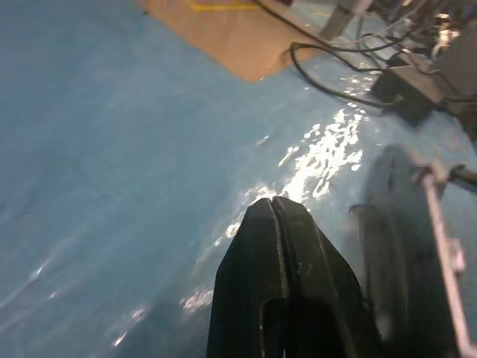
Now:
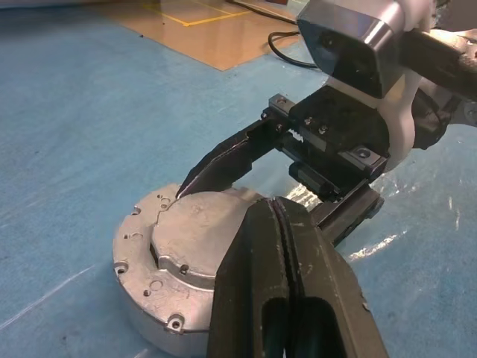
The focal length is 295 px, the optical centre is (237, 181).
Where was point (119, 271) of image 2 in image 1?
out of view
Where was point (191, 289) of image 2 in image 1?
out of view
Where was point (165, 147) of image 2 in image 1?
[202, 198]
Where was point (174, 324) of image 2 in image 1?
out of view
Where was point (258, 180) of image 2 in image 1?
hidden
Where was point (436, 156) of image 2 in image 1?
[463, 226]
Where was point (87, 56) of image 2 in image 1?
[76, 26]
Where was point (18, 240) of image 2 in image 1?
out of view
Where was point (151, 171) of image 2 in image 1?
[191, 242]
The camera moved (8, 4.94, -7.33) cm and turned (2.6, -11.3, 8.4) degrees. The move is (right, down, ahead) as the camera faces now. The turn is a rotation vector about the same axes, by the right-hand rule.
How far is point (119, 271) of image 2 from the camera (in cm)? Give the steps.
Same point in image 1: out of view, so can't triangulate
Depth ~ 12.4 cm
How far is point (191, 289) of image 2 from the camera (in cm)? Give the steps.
Same point in image 1: out of view, so can't triangulate
Depth ~ 11.9 cm
